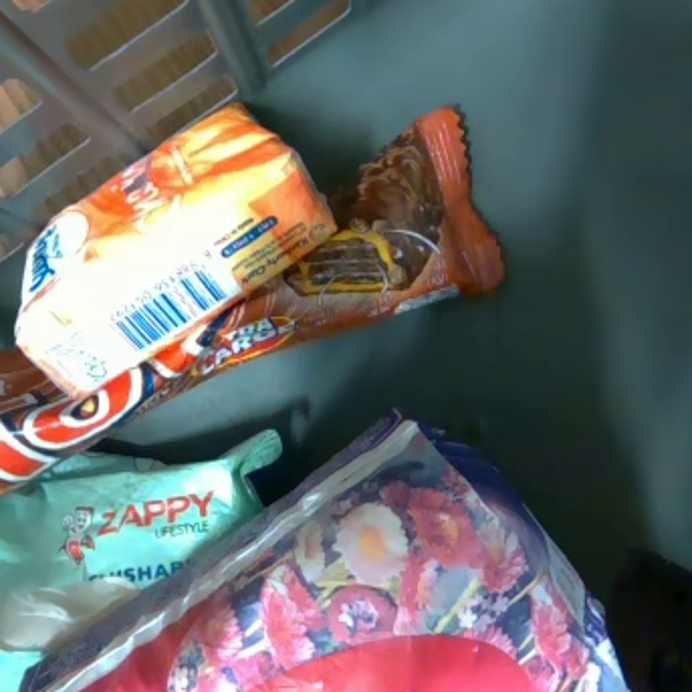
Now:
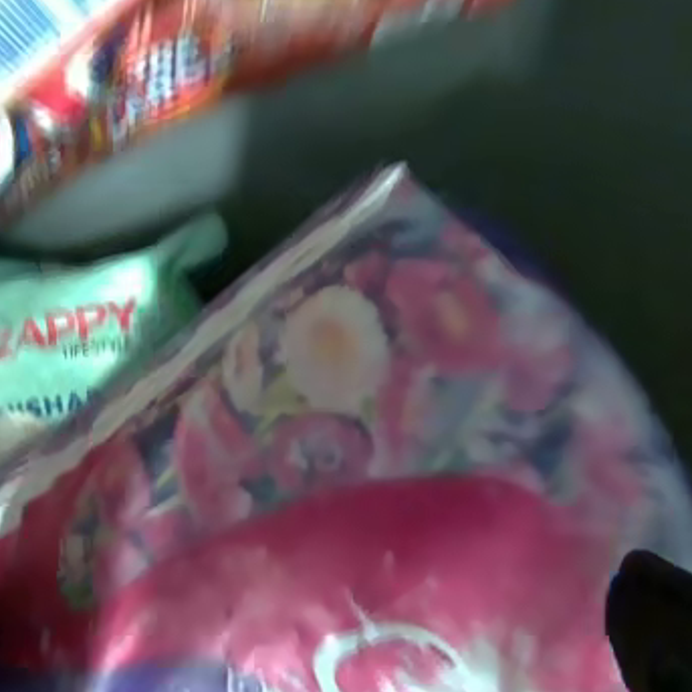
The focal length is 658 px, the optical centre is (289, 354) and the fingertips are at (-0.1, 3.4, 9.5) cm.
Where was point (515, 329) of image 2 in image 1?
[489, 539]
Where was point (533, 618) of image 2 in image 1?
out of view
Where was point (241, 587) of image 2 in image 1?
out of view
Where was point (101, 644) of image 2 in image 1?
out of view
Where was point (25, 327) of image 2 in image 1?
[127, 510]
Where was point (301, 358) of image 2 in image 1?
[350, 548]
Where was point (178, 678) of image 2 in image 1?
out of view
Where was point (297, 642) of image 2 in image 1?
out of view
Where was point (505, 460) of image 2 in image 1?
[485, 628]
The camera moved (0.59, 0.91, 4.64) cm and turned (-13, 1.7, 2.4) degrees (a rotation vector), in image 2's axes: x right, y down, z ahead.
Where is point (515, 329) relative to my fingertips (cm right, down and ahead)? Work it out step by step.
Same point in image 1: (489, 539)
Lens distortion: small
Corrected for the turn = (489, 539) rotated by (13, -1.7, -2.4) degrees = (465, 377)
Parallax in x = 465 - 515 = -50 px
Pixels from centre = 465 - 289 = 176 px
Depth = (focal length * move right - pixels from centre * move ahead) / parallax = (658 * 0.59 - 176 * 4.64) / (-50) = (388.22 - 816.64) / (-50) = -428.42 / (-50) = 8.6 cm
Right of the camera = (x - centre x) * depth / focal length = (515 - 289) * 8.6 / 658 = 3.0 cm
Down from the camera = (y - centre y) * depth / focal length = (329 - 354) * 8.6 / 658 = -0.3 cm
Offset = (right, down, depth) - fingertips = (3.0, -0.3, 8.6) - (-0.1, 3.4, 9.5) = (3.1, -3.7, -0.9) cm
Between the fingers? no
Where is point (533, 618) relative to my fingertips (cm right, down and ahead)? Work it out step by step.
Same point in image 1: out of view, so can't triangulate
Depth: about 8.4 cm
Right of the camera = (x - centre x) * depth / focal length = (533 - 289) * 8.4 / 658 = 3.1 cm
Down from the camera = (y - centre y) * depth / focal length = (618 - 354) * 8.4 / 658 = 3.4 cm
Offset = (right, down, depth) - fingertips = (3.1, 3.4, 8.4) - (-0.1, 3.4, 9.5) = (3.2, 0.0, -1.1) cm
Between the fingers? maybe
